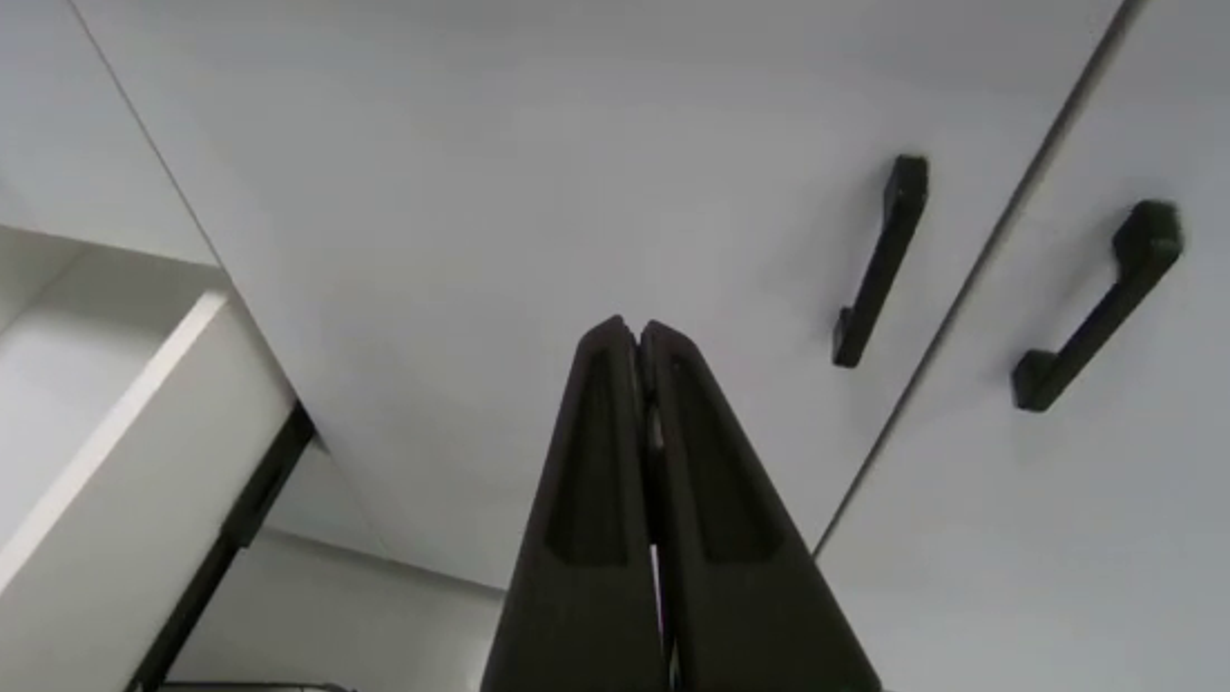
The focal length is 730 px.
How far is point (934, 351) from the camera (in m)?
0.351
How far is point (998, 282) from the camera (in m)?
0.308
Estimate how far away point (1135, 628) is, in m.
0.514
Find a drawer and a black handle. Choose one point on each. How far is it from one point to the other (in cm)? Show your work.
Drawer: pixel (12, 143), depth ≈ 40.3 cm
Black handle: pixel (1148, 242), depth ≈ 26.0 cm
Gap across the image ≈ 52.8 cm
Depth gap = 40.3 − 26.0 = 14.3 cm
Distance = √(gap across the image² + depth gap²) = √(52.8² + 14.3²) = 54.7 cm
